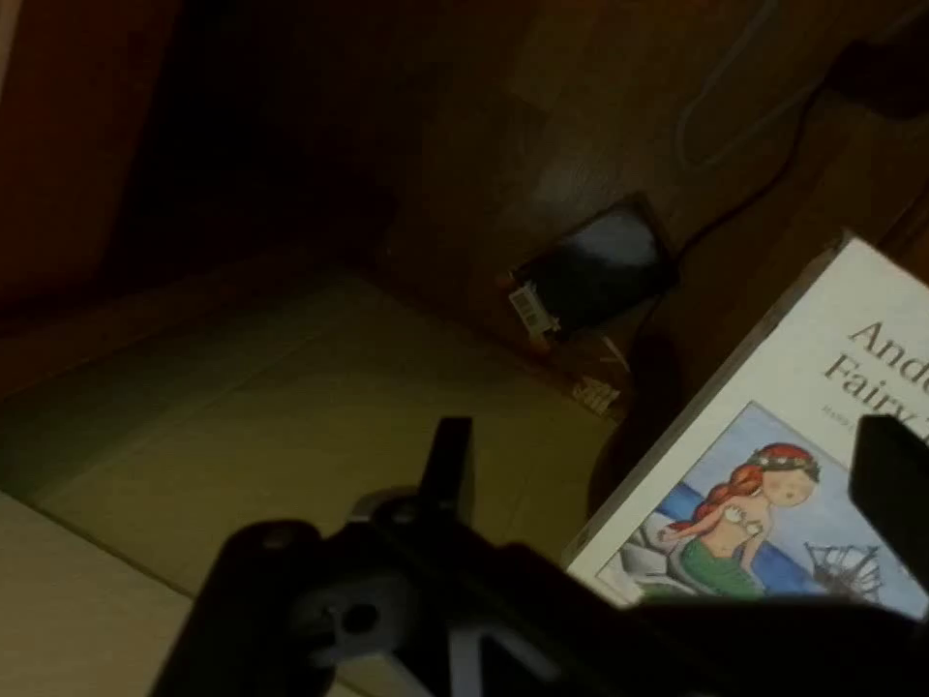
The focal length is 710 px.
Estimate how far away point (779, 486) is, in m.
0.291
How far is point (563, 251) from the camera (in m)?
0.821
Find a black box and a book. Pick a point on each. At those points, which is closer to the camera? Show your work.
Black box: at (600, 276), depth ≈ 82.1 cm
Book: at (782, 426), depth ≈ 28.4 cm
Depths: 28.4 < 82.1
Closer to the camera: book
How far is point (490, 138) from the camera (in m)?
0.809
